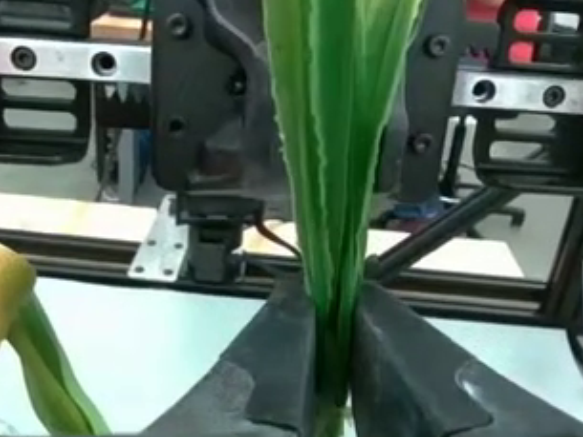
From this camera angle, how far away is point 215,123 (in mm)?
153

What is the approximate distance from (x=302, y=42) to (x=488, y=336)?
1.912 ft

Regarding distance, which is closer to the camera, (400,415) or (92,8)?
(400,415)

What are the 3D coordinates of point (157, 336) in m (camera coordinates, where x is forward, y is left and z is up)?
(0.566, 0.123, -0.108)

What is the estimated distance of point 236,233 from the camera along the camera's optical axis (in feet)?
2.033

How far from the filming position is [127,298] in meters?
0.607

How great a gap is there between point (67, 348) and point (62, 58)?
0.442 m

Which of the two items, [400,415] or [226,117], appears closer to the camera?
[400,415]

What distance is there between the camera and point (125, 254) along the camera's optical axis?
2.193 feet

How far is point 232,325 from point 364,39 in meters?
0.522

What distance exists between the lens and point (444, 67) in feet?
0.489

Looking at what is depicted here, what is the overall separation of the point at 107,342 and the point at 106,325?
0.024 metres

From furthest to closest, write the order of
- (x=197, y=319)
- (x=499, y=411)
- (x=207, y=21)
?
(x=197, y=319), (x=207, y=21), (x=499, y=411)

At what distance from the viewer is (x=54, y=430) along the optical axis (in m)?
0.182

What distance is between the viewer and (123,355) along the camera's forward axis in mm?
541

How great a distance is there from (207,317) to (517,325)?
12.35 inches

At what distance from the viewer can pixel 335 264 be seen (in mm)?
96

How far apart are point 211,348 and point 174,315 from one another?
0.188 ft

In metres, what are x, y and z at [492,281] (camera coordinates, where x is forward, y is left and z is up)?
(0.683, -0.218, -0.068)

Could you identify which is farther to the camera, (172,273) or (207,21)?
(172,273)

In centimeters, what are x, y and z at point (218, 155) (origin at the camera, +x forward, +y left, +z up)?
(15.5, 1.8, 1.6)

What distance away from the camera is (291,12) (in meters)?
0.085

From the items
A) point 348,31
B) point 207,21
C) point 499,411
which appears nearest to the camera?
point 499,411
